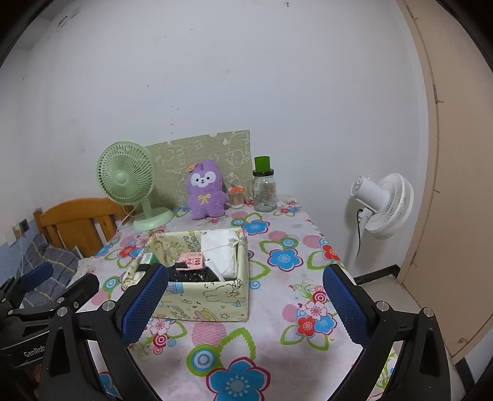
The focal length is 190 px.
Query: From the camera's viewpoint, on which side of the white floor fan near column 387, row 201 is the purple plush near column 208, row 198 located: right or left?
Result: left
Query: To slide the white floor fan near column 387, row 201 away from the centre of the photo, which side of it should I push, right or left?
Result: left
